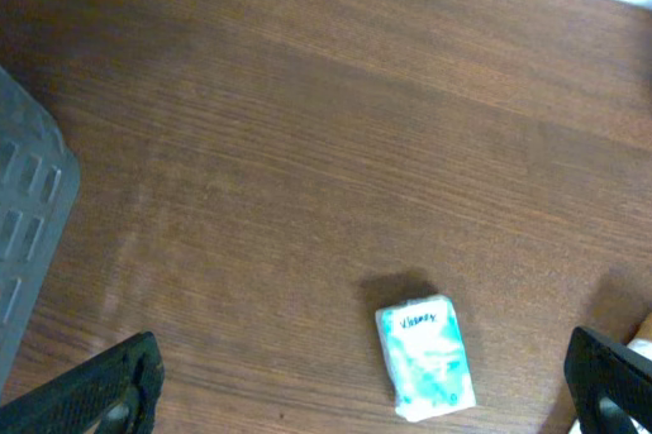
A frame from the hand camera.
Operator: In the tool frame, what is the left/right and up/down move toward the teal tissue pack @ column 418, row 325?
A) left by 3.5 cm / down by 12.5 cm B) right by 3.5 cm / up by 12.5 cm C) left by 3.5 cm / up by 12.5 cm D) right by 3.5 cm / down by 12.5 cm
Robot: D)
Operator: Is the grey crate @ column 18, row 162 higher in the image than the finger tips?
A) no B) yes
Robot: B)
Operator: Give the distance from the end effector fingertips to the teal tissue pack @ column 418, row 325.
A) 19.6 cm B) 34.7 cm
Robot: A)
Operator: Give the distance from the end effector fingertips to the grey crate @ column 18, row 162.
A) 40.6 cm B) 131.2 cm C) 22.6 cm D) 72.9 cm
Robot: C)
